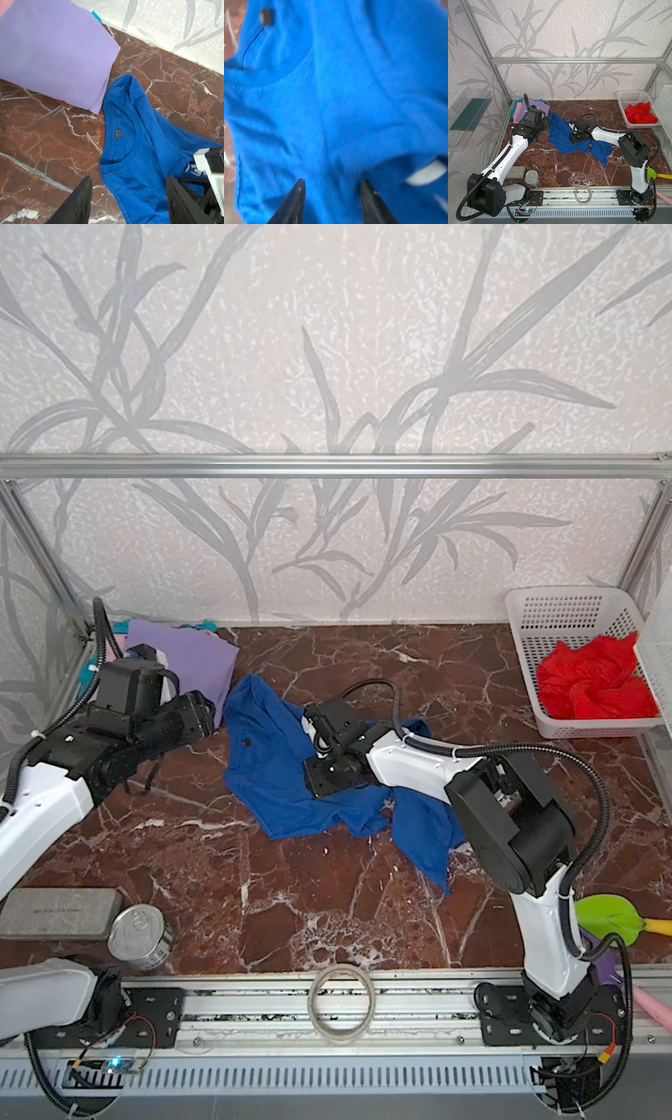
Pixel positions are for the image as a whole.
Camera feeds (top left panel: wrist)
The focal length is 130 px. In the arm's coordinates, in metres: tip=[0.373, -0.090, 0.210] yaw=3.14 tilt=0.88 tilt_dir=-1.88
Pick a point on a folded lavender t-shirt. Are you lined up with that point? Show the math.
Folded lavender t-shirt: at (43, 58)
Spot straight below the gripper: (95, 170)
Offset right in the picture: about -0.120 m
Offset up in the picture: about 0.188 m
Picture right, in the arm's axes = (cos(yaw), sin(yaw)) = (cos(3.14), sin(3.14)) = (-1.000, 0.002)
Picture up, in the arm's axes = (-sin(yaw), cos(yaw)) = (-0.002, -1.000)
Move = offset right * picture right + offset up * picture up = -0.120 * (-1.000, 0.002) + 0.188 * (-0.002, -1.000) = (0.120, -0.188) m
New position = tip + move = (0.373, -0.090) + (0.120, -0.188) = (0.493, -0.278) m
Length of the move = sqrt(0.120^2 + (-0.188)^2) = 0.223 m
Lined up (within 0.02 m)? 0.223 >= 0.02, so no
